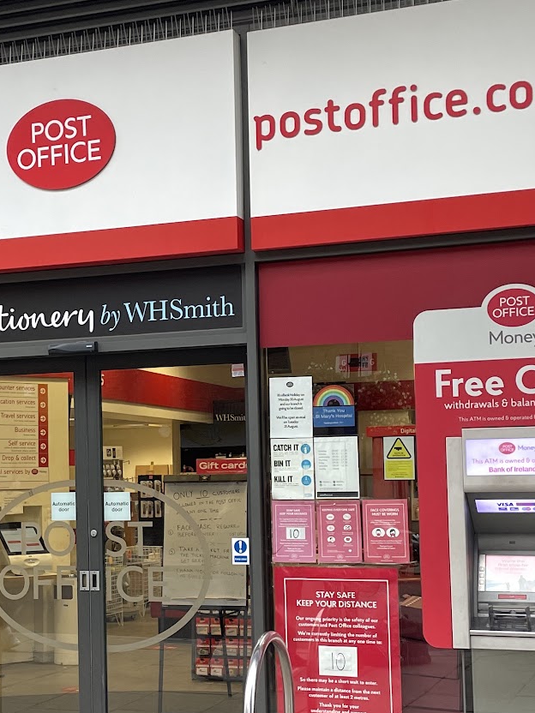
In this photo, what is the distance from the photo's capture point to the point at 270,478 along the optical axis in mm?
6087

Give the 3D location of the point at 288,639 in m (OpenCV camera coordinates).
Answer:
(0.10, 1.31, 6.00)

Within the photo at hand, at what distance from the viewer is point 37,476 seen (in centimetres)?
650

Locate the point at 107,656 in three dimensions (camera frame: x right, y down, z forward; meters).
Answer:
(-0.79, 1.49, 6.33)

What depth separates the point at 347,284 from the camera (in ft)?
19.8

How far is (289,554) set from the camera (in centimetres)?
603

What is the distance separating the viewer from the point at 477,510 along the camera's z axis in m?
5.75

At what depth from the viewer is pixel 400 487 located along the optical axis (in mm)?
5916

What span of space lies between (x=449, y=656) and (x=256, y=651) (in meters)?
1.01

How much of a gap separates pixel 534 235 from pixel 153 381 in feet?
6.21

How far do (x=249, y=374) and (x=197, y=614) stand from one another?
1188mm

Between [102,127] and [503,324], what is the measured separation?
6.99 ft

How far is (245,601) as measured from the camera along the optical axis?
20.2 ft

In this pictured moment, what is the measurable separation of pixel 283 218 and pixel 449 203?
0.75 m

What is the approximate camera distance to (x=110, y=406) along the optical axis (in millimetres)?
6411

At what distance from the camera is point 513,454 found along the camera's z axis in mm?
5702

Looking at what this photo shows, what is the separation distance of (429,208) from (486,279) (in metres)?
0.40

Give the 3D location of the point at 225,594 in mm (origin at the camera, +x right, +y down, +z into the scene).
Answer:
(-198, 1140, 6197)
